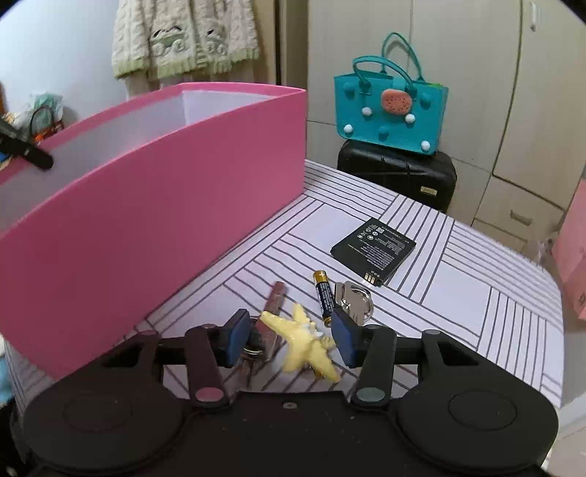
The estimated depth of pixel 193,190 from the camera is 7 inches.
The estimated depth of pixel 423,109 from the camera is 24 inches.
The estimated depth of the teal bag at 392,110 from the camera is 25 inches.
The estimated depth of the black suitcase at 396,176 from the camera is 28 inches.
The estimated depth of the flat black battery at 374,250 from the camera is 9 inches.
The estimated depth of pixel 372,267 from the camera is 8 inches.
